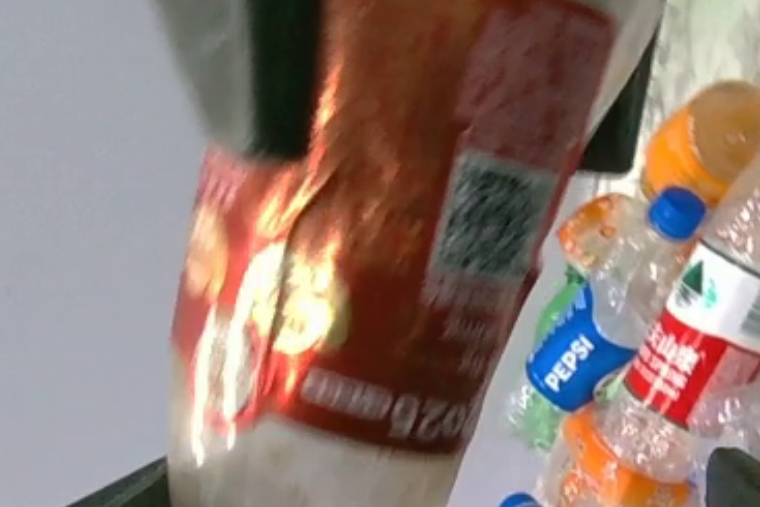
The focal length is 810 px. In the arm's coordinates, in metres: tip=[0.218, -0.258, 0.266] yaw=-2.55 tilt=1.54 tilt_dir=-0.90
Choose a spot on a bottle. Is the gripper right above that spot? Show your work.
Bottle: pixel (357, 272)
Going straight down, the gripper lands: right of the image
Error right in the image ≈ 0.057 m, ignoring height (the point only appears left of the landing spot because of the viewpoint)
Error up in the image ≈ -0.010 m
Image right, in the arm's axes = (cos(yaw), sin(yaw)) = (cos(-2.55), sin(-2.55)) = (-0.830, -0.558)
Image up, in the arm's axes = (-sin(yaw), cos(yaw)) = (0.558, -0.830)
Move = error right × image right + error up × image up = 0.057 × (-0.830, -0.558) + (-0.010) × (0.558, -0.830) = (-0.053, -0.024) m
Target = tip + move = (0.218, -0.258) + (-0.053, -0.024) = (0.165, -0.282) m
Length of the move = √((-0.053)² + (-0.024)²) = 0.058 m
Lined up (within 0.02 m)? 0.058 ≥ 0.02, so no
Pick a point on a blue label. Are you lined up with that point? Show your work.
Blue label: pixel (572, 359)
Going straight down, the gripper lands: right of the image
Error right in the image ≈ -0.261 m
Error up in the image ≈ 0.239 m
Image right, in the arm's axes = (cos(yaw), sin(yaw)) = (cos(-2.55), sin(-2.55)) = (-0.830, -0.558)
Image up, in the arm's axes = (-sin(yaw), cos(yaw)) = (0.558, -0.830)
Move = error right × image right + error up × image up = -0.261 × (-0.830, -0.558) + 0.239 × (0.558, -0.830) = (0.350, -0.053) m
Target = tip + move = (0.218, -0.258) + (0.350, -0.053) = (0.568, -0.311) m
Length of the move = √(0.350² + (-0.053)²) = 0.354 m
Lined up (within 0.02 m)? 0.354 ≥ 0.02, so no
